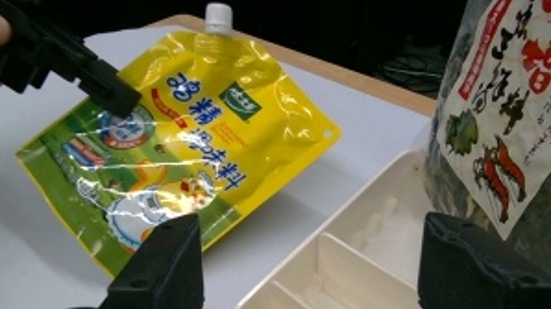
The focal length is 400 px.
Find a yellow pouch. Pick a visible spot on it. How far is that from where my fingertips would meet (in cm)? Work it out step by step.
Where the fingertips would meet: pixel (308, 236), depth ≈ 11.2 cm
Yellow pouch: pixel (224, 132), depth ≈ 30.9 cm
Ahead = object depth - fingertip depth = 30.9 - 11.2 = 19.7 cm
Right of the fingertips ≈ -4.9 cm
Down from the fingertips ≈ -6.8 cm
Total distance = sqrt(ahead^2 + right^2 + down^2) = sqrt(19.7^2 + (-4.9)^2 + (-6.8)^2) = 21.4 cm
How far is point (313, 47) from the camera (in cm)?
170.8
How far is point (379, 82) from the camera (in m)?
0.53
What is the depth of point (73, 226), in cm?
29.4
